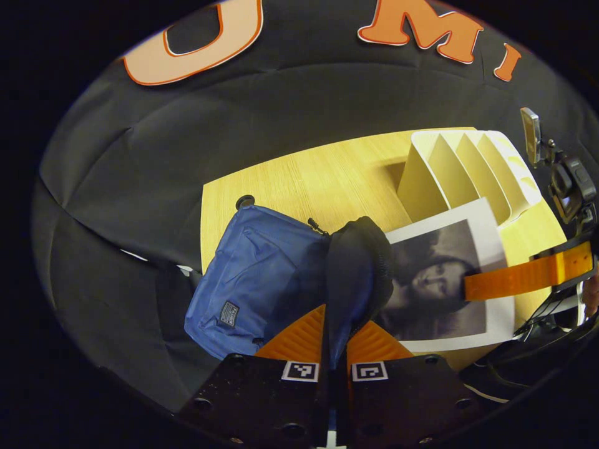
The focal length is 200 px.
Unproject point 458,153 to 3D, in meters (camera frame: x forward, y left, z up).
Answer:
(0.280, -0.311, 0.168)

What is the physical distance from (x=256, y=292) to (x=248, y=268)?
0.155ft

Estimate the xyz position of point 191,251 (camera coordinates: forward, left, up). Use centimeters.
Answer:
(70.0, 43.0, -11.7)

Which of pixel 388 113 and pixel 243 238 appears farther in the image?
pixel 388 113

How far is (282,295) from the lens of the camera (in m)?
0.30

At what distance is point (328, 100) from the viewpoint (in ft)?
1.30

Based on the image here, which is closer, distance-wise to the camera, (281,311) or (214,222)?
(281,311)

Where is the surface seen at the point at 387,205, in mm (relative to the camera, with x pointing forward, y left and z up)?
(438, -206, 52)

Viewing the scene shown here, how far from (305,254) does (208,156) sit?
0.39 m

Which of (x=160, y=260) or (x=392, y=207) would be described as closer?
(x=392, y=207)

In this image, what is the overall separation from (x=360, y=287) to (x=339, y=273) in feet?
0.07

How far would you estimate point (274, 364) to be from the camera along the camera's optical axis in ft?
0.22

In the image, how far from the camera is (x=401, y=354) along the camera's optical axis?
0.230ft

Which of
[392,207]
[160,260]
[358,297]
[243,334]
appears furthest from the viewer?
[160,260]

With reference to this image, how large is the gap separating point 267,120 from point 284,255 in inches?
14.10

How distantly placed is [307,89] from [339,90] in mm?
79

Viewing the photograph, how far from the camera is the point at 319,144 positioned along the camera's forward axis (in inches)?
22.03

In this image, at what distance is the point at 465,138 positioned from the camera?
0.25m

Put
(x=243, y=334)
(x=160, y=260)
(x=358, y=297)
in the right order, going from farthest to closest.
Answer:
(x=160, y=260)
(x=243, y=334)
(x=358, y=297)

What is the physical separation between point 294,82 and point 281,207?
1.123 feet

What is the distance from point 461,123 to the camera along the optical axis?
0.44 metres

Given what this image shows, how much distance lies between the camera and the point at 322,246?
32.6 centimetres

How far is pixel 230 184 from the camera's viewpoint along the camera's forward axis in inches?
21.85
